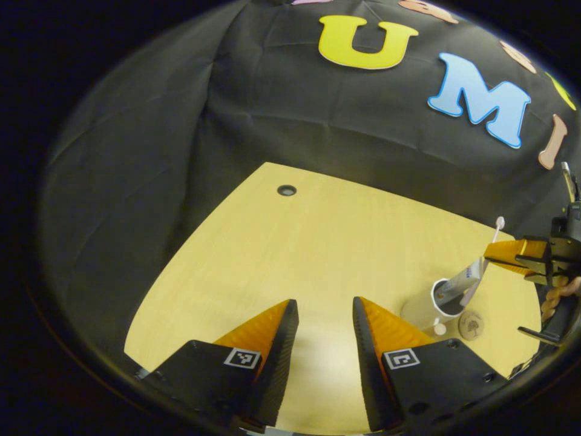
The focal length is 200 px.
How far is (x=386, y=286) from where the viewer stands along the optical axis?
33.5 centimetres

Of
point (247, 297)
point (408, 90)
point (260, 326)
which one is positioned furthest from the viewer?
point (408, 90)

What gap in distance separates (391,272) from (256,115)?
2.458 ft

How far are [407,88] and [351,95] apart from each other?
185 mm

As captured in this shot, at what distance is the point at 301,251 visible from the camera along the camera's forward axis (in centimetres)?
40.3

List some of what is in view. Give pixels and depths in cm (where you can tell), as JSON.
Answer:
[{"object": "toothbrush", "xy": [500, 223]}, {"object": "white cup", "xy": [432, 306], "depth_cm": 20.9}, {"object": "toothpaste tube", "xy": [462, 282], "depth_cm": 19.0}, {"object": "coaster", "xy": [471, 325], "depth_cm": 21.9}, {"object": "light wooden desk", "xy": [316, 254], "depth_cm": 39.8}]

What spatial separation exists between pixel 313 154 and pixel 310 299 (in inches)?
22.30

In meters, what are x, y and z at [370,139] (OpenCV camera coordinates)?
(0.255, -0.303, 0.554)

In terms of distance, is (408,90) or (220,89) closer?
(408,90)

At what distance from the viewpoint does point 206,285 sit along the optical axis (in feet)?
1.061

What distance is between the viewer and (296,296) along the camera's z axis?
321mm

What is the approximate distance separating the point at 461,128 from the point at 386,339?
2.319ft

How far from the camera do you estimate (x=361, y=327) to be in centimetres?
9.2

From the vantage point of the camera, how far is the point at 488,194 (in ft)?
1.441

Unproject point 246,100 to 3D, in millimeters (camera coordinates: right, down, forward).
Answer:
(-201, -519, 612)

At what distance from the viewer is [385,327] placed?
87 millimetres

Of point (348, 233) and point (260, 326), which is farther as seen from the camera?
point (348, 233)

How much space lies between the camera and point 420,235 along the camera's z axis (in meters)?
0.454
